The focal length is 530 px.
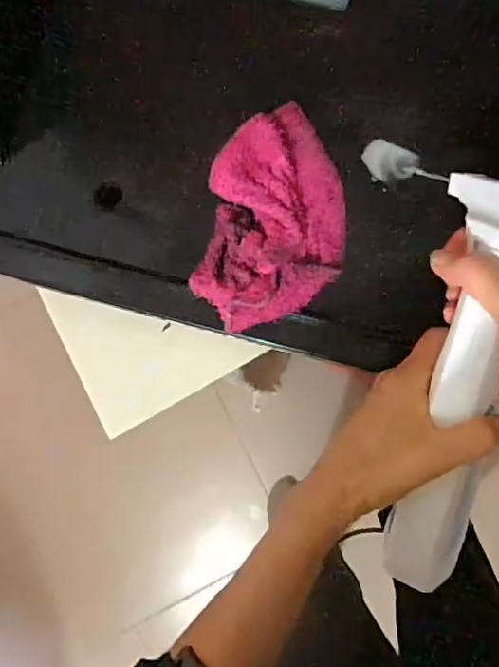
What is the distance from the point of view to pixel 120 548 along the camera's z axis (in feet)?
5.715

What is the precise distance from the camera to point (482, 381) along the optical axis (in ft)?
0.963

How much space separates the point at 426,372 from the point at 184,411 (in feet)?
5.071

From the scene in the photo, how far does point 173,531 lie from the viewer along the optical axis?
1758mm

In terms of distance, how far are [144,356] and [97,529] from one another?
1.444 metres

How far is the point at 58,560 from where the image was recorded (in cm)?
173.1

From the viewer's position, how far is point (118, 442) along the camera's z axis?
1794mm

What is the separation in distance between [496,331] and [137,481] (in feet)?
5.426

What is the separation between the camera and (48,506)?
1.760 meters

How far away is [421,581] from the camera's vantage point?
1.132 feet

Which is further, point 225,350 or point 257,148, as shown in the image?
point 225,350

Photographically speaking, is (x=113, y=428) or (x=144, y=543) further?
(x=144, y=543)

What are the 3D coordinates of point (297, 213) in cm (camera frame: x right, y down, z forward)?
(3.6, -9.2, 39.4)

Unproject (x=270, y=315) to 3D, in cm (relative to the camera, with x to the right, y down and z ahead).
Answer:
(1.6, -1.4, 39.0)

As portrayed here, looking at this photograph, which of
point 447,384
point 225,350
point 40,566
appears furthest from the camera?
point 40,566

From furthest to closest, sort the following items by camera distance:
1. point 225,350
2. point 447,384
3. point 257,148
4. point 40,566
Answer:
point 40,566
point 225,350
point 257,148
point 447,384

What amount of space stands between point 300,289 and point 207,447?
4.876 ft

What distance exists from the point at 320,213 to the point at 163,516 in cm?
155.5

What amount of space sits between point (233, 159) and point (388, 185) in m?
0.123

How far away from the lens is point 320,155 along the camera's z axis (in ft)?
1.303

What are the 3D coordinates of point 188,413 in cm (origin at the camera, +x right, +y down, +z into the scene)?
(-20.1, 26.0, 181.8)

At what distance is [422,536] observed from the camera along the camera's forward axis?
13.27 inches

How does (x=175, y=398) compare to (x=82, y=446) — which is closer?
(x=175, y=398)
